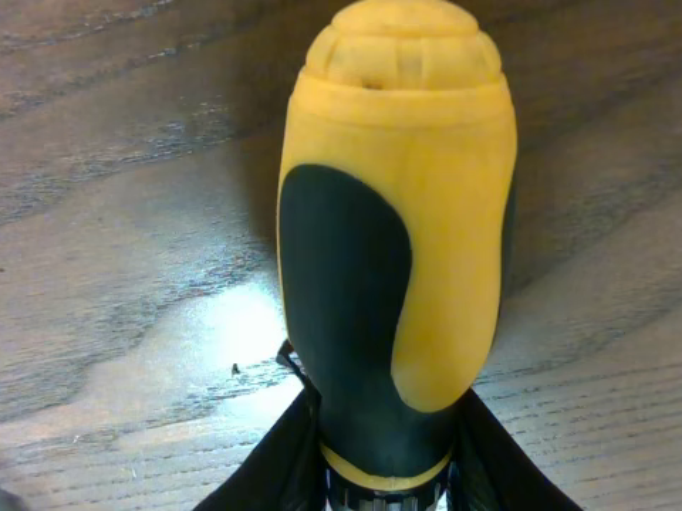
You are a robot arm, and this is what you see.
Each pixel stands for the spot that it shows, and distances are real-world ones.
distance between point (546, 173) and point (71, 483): 13 centimeters
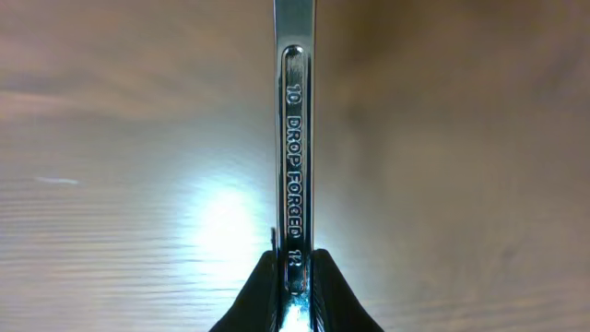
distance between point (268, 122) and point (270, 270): 9 centimeters
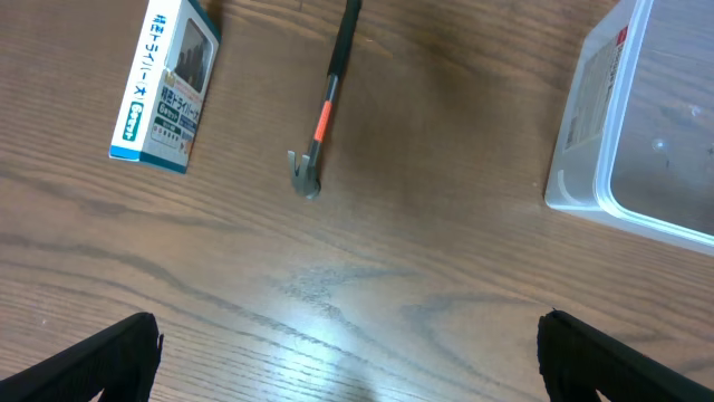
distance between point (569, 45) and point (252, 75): 28 centimeters
